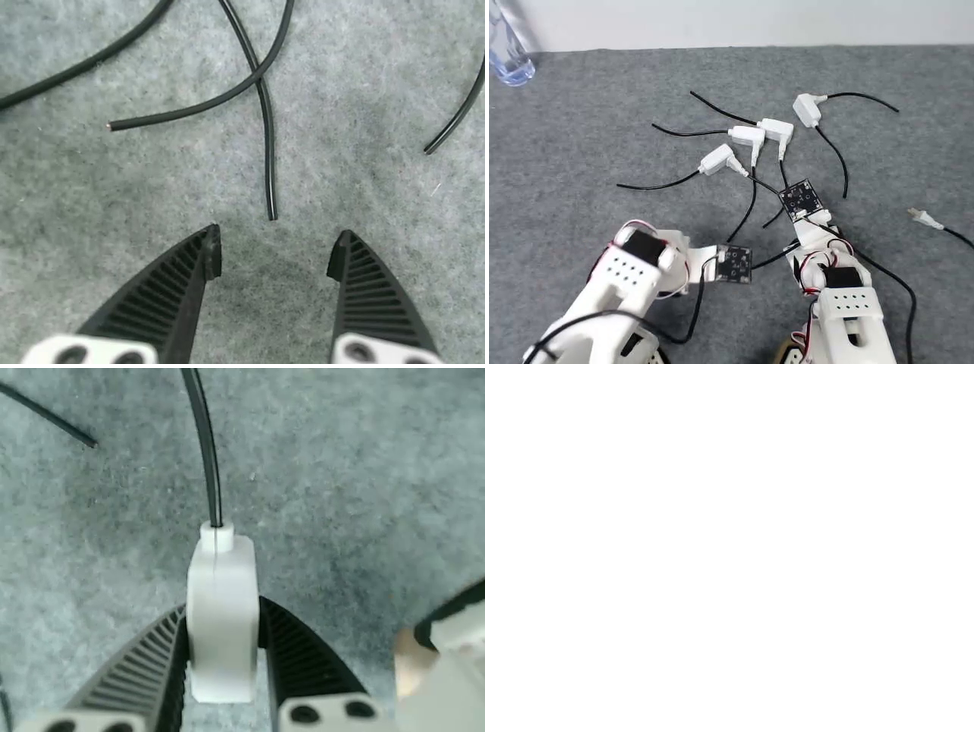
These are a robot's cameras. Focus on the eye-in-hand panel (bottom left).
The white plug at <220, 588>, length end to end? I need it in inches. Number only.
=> 2.4
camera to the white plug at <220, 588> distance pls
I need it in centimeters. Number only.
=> 10.5
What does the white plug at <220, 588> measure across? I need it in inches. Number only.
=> 0.9
